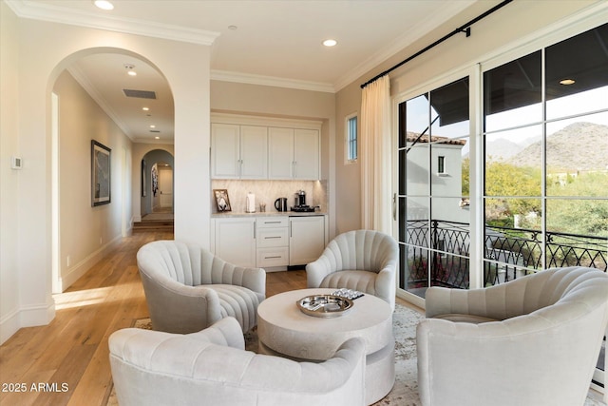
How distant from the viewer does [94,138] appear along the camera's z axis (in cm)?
573

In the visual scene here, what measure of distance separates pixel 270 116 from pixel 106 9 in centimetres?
256

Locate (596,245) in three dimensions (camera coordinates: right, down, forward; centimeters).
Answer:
(177, 26, 207)

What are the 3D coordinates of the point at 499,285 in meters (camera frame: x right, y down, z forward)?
(1.20, 0.51, 2.09)

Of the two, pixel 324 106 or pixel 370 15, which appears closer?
pixel 370 15

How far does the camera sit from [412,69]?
360 cm

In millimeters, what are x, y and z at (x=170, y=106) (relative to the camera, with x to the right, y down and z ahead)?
(-2576, -1870, 6566)

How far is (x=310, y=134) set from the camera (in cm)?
565

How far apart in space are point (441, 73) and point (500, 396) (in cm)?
276

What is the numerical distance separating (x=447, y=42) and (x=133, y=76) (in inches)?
166

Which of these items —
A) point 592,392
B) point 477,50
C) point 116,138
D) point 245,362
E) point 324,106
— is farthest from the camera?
point 116,138

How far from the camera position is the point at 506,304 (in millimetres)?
2002

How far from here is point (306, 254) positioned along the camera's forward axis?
212 inches

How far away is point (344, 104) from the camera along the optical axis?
16.7 feet

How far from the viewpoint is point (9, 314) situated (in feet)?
9.43

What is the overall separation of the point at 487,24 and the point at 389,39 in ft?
3.92

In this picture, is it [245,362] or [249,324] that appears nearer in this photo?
[245,362]

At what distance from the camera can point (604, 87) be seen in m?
2.03

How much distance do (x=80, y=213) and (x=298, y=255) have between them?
10.8 ft

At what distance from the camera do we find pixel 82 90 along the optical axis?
505cm

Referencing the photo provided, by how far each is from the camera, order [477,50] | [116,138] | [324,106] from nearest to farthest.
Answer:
[477,50]
[324,106]
[116,138]

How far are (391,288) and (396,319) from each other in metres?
0.55

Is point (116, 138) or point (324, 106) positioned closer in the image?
point (324, 106)
